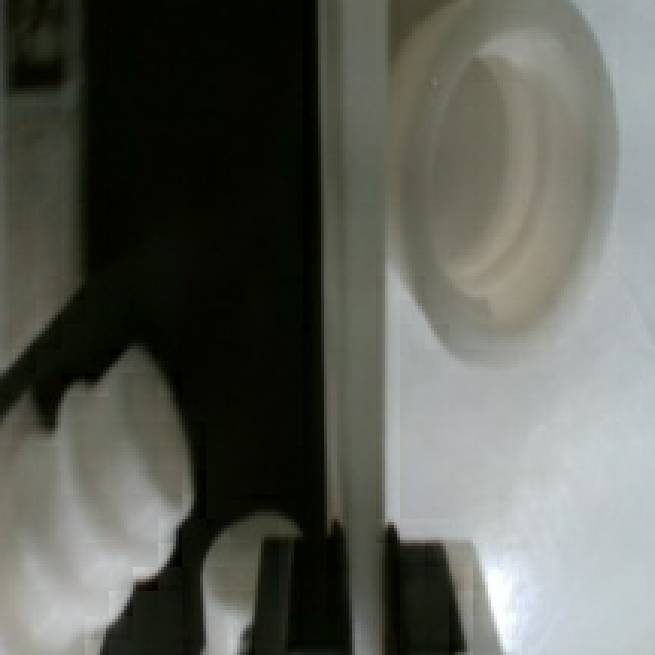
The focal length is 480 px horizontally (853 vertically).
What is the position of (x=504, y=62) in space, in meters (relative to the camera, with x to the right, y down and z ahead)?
(0.030, -0.025, 0.081)

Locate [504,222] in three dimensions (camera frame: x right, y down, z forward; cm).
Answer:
(3.2, -1.1, 8.6)

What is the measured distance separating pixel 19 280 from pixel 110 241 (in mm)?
23

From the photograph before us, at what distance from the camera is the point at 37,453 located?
3.23 inches

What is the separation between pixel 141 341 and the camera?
0.097 meters

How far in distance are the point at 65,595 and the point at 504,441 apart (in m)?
0.079

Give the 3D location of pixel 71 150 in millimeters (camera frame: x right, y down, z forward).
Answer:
(-46, -18, 86)

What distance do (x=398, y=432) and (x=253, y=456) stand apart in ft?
0.100

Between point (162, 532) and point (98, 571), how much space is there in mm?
10

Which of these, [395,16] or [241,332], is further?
[241,332]

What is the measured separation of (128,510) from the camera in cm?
7.8

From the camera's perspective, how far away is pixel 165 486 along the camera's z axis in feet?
0.269

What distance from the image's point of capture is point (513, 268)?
0.087m

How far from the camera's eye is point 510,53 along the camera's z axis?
0.080m

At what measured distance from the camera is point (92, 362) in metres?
0.097

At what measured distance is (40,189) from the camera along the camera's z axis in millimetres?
76

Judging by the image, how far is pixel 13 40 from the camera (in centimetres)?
6.6

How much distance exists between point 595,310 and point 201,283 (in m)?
0.076

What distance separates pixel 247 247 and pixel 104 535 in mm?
39
